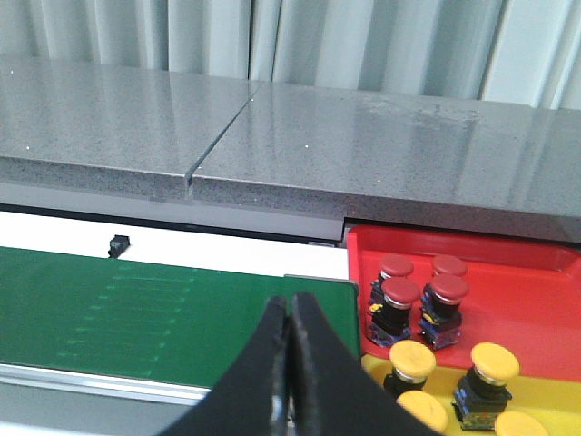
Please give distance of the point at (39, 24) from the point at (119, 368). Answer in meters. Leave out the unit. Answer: 1.17
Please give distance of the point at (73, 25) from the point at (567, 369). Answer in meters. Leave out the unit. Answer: 1.31
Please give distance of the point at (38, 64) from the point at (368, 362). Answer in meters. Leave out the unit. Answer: 1.15
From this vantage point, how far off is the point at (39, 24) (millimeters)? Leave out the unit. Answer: 1204
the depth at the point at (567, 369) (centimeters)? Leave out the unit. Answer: 47
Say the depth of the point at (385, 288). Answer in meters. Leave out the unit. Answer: 0.45
